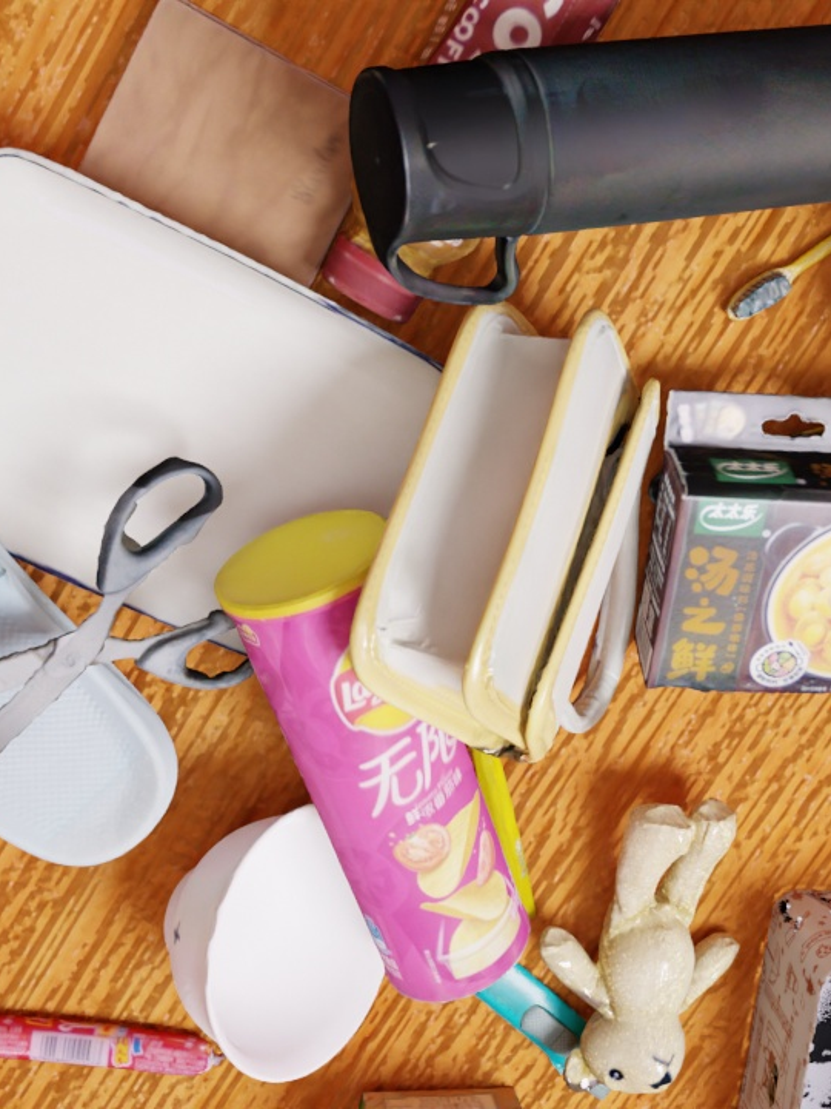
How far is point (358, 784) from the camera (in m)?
0.553
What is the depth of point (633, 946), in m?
0.630
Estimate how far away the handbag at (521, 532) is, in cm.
57.5
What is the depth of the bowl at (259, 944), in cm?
62.6
